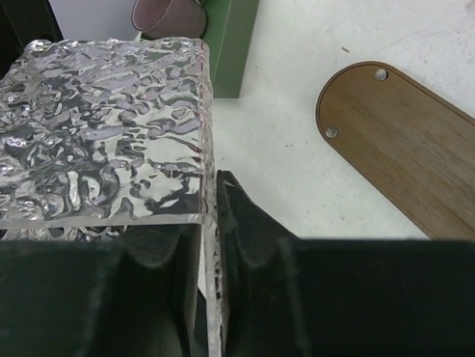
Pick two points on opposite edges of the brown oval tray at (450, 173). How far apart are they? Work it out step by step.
Actual size ~ 10.0 cm
Opposite edges: (390, 200), (452, 105)
Apparent size = sqrt((452 - 390)**2 + (200 - 105)**2) = 113 px
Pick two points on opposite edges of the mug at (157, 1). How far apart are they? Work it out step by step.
Actual size ~ 10.1 cm
Opposite edges: (135, 2), (200, 1)
Apparent size = sqrt((200 - 135)**2 + (2 - 1)**2) = 65 px
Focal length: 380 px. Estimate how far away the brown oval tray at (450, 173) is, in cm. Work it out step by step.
Distance from the camera = focal length * actual size / apparent size = 380 * 10.0 / 113 = 33.6 cm
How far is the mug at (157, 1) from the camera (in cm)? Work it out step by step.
Distance from the camera = focal length * actual size / apparent size = 380 * 10.1 / 65 = 59.0 cm
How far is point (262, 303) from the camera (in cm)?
5.0
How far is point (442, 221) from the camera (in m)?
0.316
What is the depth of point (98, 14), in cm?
72.7
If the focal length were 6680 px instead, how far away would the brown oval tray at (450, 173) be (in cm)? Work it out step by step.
Distance from the camera = focal length * actual size / apparent size = 6680 * 10.0 / 113 = 591.2 cm
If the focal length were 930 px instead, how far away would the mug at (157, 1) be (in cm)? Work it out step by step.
Distance from the camera = focal length * actual size / apparent size = 930 * 10.1 / 65 = 144.5 cm
